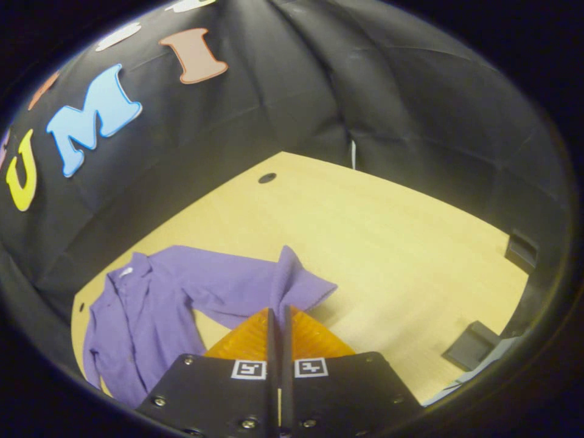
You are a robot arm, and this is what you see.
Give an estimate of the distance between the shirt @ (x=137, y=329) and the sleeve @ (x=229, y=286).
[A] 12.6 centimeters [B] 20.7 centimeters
B
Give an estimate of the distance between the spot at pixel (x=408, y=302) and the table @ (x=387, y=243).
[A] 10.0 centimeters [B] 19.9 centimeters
A
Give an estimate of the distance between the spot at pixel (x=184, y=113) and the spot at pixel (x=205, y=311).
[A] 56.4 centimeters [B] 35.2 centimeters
A
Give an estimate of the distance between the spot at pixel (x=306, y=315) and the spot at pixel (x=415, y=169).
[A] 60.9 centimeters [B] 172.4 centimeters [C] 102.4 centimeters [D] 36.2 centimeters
A
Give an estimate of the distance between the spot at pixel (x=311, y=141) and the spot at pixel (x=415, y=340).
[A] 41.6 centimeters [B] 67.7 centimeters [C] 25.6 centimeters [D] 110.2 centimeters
B
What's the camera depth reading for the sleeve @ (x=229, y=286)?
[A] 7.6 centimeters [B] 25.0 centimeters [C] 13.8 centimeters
B
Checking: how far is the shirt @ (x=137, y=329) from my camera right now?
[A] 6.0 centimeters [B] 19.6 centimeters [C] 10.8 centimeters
B
